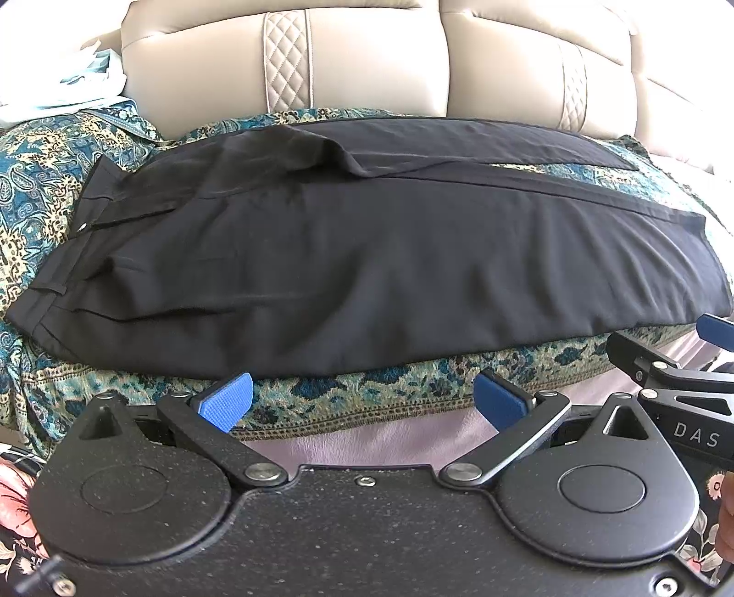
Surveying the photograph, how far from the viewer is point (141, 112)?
1.689 ft

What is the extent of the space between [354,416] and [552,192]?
34.2cm

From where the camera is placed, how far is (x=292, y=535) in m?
0.04

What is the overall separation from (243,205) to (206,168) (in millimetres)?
101

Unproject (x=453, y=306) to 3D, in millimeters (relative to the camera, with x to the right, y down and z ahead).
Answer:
(69, 13, 263)

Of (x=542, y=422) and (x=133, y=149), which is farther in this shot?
(x=133, y=149)

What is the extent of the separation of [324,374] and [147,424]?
0.516 ft

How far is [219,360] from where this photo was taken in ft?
0.74

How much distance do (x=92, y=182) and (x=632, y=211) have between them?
76.8 cm

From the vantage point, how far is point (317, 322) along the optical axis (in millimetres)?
247

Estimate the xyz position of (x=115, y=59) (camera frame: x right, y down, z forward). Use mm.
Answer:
(-553, -511, 471)

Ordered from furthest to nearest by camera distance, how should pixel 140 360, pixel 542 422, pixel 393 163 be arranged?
pixel 393 163
pixel 140 360
pixel 542 422

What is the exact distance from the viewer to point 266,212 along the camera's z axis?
1.036 feet

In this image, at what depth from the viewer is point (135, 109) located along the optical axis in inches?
19.76

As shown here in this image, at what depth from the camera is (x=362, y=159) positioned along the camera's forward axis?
14.43 inches

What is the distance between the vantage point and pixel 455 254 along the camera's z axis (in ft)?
0.96

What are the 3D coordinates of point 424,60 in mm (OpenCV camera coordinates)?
(119, -462, 573)

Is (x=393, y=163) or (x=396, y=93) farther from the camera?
(x=396, y=93)

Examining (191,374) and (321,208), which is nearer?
(191,374)

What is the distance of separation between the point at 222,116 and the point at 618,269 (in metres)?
0.68

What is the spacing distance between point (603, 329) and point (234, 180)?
1.330 ft

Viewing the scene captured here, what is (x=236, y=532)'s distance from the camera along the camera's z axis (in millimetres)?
42

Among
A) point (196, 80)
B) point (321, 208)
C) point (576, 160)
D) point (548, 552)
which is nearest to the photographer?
point (548, 552)
